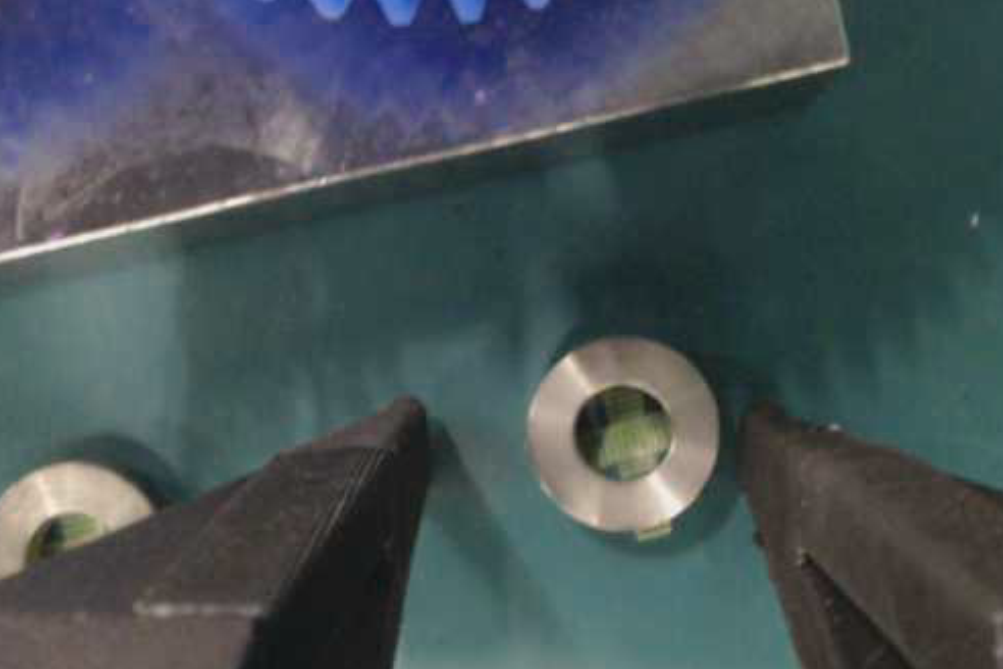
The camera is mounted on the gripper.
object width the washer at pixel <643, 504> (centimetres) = 2.4
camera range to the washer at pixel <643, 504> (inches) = 6.5
